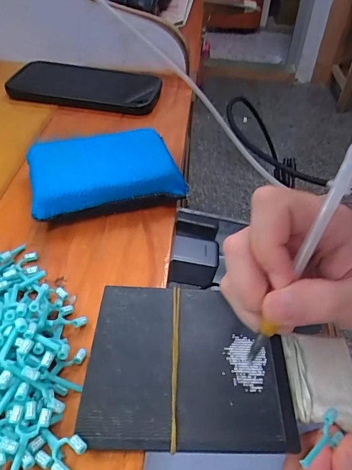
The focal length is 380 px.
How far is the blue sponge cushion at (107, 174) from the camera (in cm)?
30.4
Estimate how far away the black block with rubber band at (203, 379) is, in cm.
21.3
